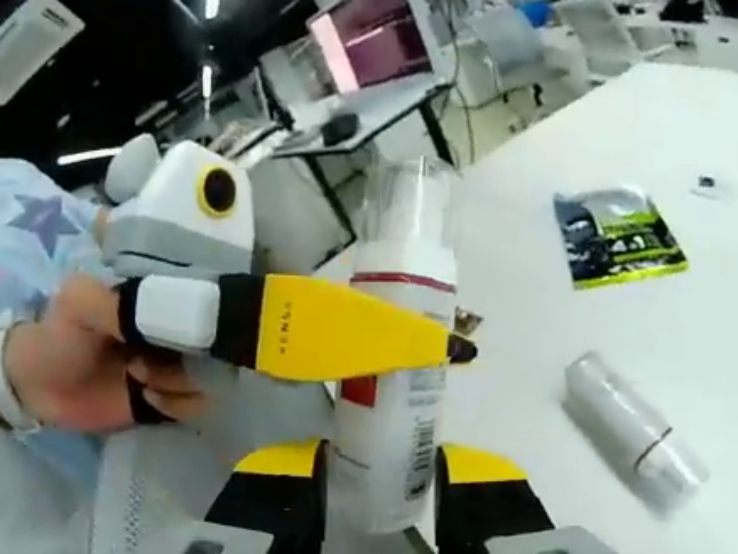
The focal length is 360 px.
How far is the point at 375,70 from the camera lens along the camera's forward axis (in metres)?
0.660

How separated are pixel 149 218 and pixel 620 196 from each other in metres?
0.425

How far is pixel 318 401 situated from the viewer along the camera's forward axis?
31.0cm

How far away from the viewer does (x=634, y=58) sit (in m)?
1.110

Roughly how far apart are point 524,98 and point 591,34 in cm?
103.5

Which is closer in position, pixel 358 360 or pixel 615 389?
pixel 358 360

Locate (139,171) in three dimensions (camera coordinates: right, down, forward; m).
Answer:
(-0.112, -0.052, 0.143)

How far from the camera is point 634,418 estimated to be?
14.8 cm

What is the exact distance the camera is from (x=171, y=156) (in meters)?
0.143

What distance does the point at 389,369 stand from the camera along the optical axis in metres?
0.081

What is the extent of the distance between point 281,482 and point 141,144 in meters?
0.166

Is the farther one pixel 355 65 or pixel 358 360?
pixel 355 65

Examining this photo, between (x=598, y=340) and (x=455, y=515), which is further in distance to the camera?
(x=598, y=340)

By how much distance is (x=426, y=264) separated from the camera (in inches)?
3.79

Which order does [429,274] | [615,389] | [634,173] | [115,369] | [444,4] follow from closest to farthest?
1. [429,274]
2. [115,369]
3. [615,389]
4. [634,173]
5. [444,4]

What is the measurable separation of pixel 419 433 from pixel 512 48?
2785 mm

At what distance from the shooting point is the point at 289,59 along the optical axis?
3.714 m

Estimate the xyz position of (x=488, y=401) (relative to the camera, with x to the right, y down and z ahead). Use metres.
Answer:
(0.086, 0.089, 0.236)

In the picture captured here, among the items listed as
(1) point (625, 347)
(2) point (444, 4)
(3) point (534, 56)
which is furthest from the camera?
(2) point (444, 4)

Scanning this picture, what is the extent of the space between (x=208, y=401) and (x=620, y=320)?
0.284m

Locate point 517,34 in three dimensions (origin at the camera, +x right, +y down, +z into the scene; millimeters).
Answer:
(1079, -1779, 2011)

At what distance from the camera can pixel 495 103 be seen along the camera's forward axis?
2.846 meters

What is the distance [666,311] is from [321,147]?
0.519 metres
